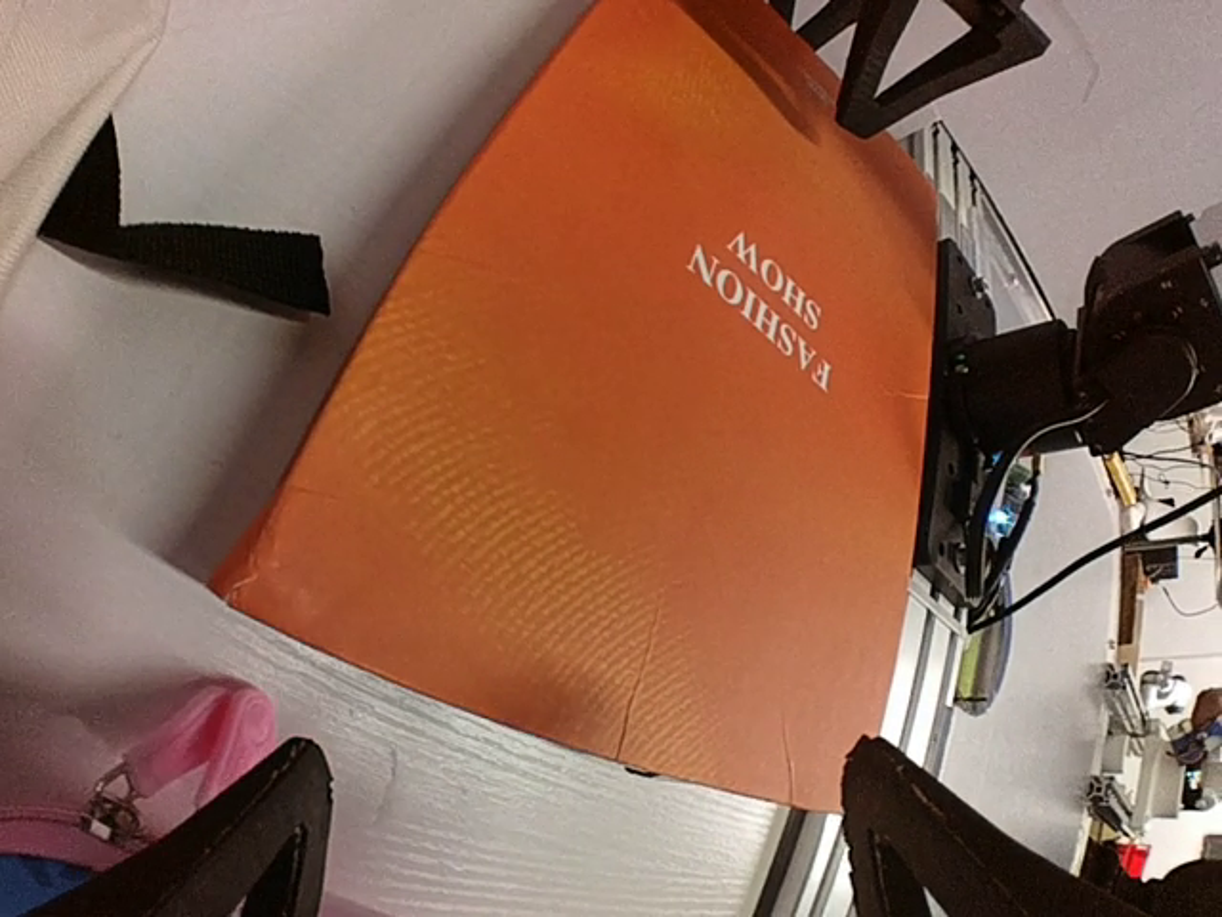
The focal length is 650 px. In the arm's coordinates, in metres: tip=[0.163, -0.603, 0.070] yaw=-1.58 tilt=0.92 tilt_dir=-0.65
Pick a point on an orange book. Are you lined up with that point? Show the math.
Orange book: pixel (600, 491)
Going straight down, the gripper lands at: (442, 721)
Error right in the image ≈ 0.016 m
Error up in the image ≈ 0.050 m
Image right, in the arm's axes = (cos(yaw), sin(yaw)) = (cos(-1.58), sin(-1.58)) = (-0.009, -1.000)
Image up, in the arm's axes = (-sin(yaw), cos(yaw)) = (1.000, -0.009)
Move = error right × image right + error up × image up = 0.016 × (-0.009, -1.000) + 0.050 × (1.000, -0.009) = (0.050, -0.016) m
Goal = tip + move = (0.163, -0.603) + (0.050, -0.016) = (0.213, -0.619) m
Distance to move = √(0.050² + (-0.016)²) = 0.052 m
Lined up (within 0.02 m)? 0.052 ≥ 0.02, so no
